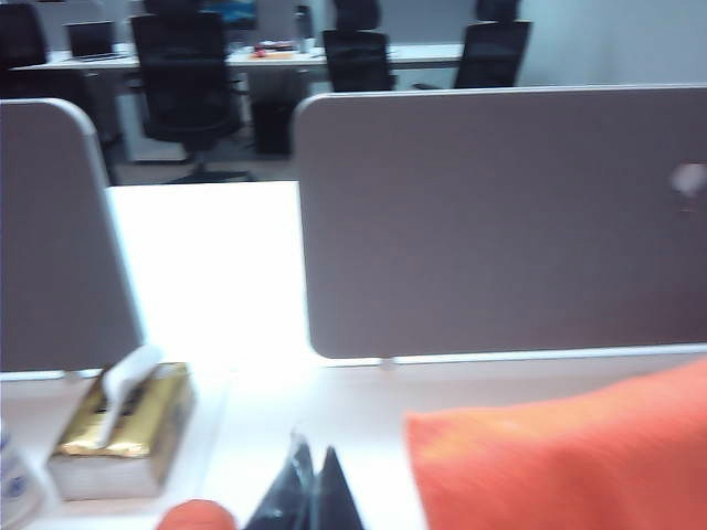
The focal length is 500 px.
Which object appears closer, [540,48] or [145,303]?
[145,303]

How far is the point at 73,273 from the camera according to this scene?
21.95 inches

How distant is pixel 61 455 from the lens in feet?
1.538

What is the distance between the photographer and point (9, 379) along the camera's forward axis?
2.134 ft

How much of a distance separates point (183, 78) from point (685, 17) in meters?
2.630

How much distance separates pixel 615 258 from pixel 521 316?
12.3cm

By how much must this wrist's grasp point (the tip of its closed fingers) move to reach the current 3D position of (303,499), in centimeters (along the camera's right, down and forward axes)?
(-0.1, 0.2, -1.0)

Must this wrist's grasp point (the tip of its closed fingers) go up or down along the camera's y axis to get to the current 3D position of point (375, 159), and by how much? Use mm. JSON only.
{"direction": "up", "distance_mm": 144}

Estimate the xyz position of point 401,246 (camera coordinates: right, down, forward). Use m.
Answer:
(0.043, -0.022, 0.552)

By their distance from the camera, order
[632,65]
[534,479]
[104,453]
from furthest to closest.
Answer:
1. [632,65]
2. [104,453]
3. [534,479]

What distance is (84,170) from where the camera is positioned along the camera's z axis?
500 mm

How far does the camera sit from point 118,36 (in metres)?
3.475

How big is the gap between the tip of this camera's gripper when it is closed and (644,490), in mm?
254

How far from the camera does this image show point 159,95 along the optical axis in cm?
285.0

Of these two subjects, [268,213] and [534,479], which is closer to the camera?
[534,479]

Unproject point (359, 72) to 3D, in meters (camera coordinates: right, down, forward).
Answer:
(-0.017, -1.002, 2.595)

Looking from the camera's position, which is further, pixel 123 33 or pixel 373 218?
pixel 123 33

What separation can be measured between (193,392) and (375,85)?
233.8cm

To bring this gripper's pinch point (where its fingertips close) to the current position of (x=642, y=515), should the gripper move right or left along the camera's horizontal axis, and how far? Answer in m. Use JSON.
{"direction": "right", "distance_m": 0.162}

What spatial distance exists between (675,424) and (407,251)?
0.322 meters

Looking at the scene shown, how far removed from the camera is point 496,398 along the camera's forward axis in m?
0.601

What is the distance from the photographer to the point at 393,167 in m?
0.503

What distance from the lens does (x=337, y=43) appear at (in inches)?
99.27

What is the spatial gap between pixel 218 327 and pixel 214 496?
28.6 cm

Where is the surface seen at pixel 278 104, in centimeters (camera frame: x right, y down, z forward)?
(-57.6, -111.3, 345.0)

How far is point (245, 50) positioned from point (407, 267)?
11.296 feet

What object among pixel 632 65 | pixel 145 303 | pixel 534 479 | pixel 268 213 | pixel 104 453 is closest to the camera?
pixel 534 479
